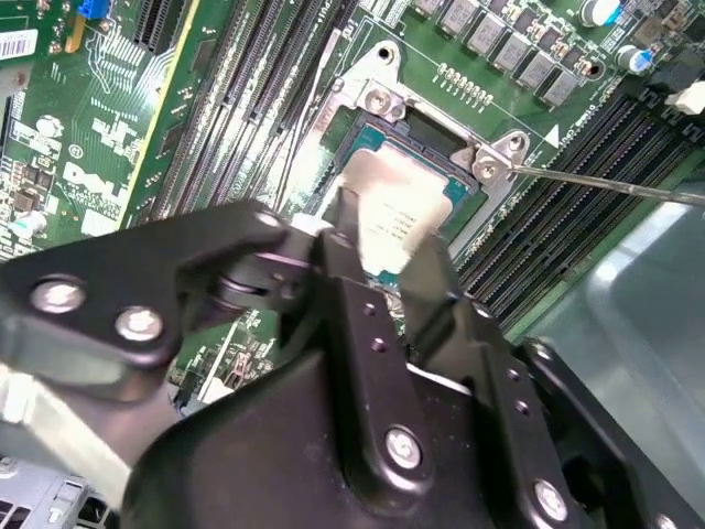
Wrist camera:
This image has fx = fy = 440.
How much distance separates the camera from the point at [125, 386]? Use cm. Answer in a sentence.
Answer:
The point at [125, 386] appears at a camera distance of 6.1 centimetres.
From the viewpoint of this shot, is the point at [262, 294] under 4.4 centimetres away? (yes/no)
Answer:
No.
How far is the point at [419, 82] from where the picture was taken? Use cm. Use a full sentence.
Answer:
The distance between the camera and the point at [419, 82] comes out to 14.6 centimetres.
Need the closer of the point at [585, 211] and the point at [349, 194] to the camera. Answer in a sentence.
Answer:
Of the point at [585, 211] and the point at [349, 194], the lower depth value goes to the point at [349, 194].
